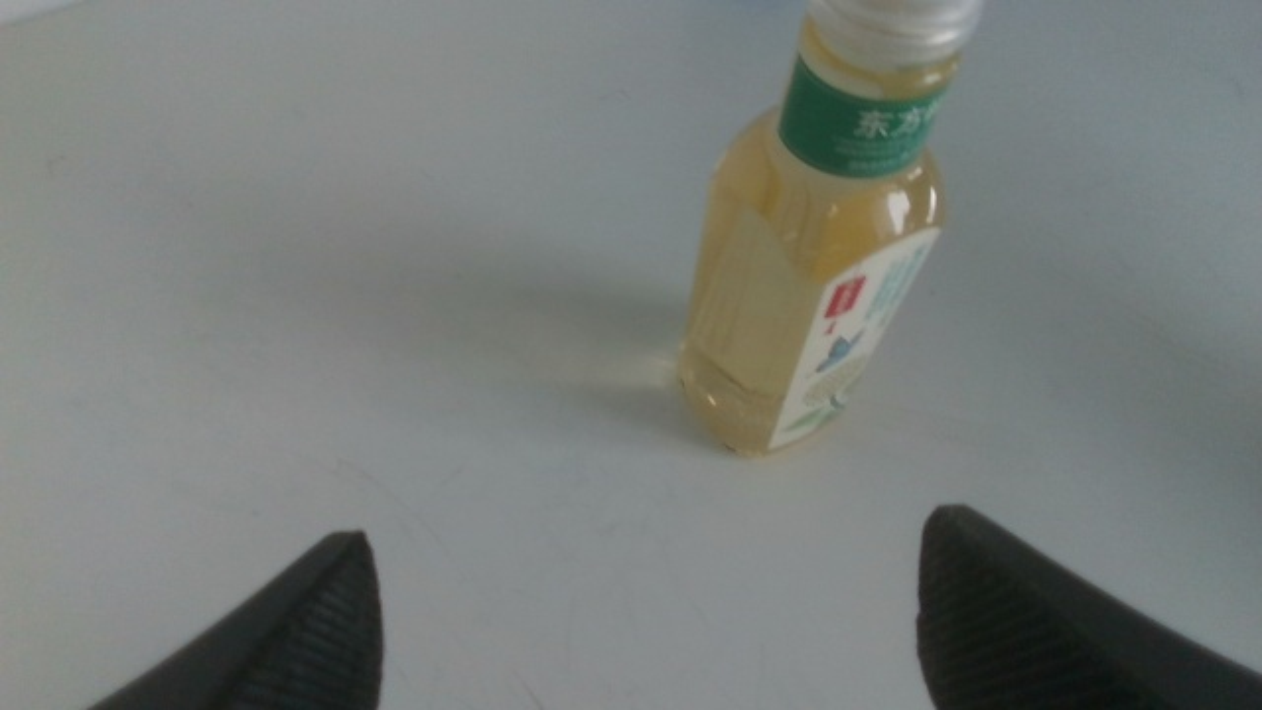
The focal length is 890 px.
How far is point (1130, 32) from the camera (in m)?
0.52
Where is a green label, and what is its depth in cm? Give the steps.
Location: (856, 137)
Edges: (784, 108), (924, 141)
Span in pixels = sqrt((924 - 784)^2 + (141 - 108)^2) = 144 px
Physical span: about 3.6 cm
Distance = focal length * physical span / span in pixels = 890 * 3.6 / 144 = 22.2 cm
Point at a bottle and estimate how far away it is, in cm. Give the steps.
Location: (821, 227)
Edges: (710, 200), (933, 240)
Span in pixels = sqrt((933 - 710)^2 + (240 - 200)^2) = 227 px
Physical span: about 6.6 cm
Distance = focal length * physical span / span in pixels = 890 * 6.6 / 227 = 25.9 cm
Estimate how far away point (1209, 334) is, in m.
0.40
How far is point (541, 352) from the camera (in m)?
0.38
